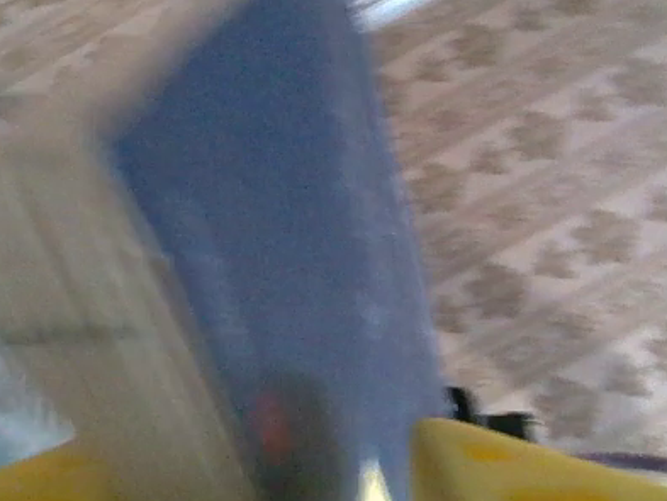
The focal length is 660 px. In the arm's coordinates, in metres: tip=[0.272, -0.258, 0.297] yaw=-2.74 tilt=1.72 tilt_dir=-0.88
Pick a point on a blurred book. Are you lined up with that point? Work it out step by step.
Blurred book: at (287, 225)
Spot straight below the gripper: (288, 450)
Offset right in the picture ~ -0.028 m
Offset up in the picture ~ -0.002 m
Picture right, in the arm's axes = (cos(yaw), sin(yaw)) = (cos(-2.74), sin(-2.74)) = (-0.920, -0.391)
Picture up, in the arm's axes = (-sin(yaw), cos(yaw)) = (0.391, -0.920)
Move = offset right * picture right + offset up * picture up = -0.028 * (-0.920, -0.391) + (-0.002) * (0.391, -0.920) = (0.025, 0.013) m
New position = tip + move = (0.272, -0.258) + (0.025, 0.013) = (0.297, -0.245) m
Distance to move = sqrt(0.025**2 + 0.013**2) = 0.028 m
Lined up (within 0.02 m)? 0.028 >= 0.02, so no
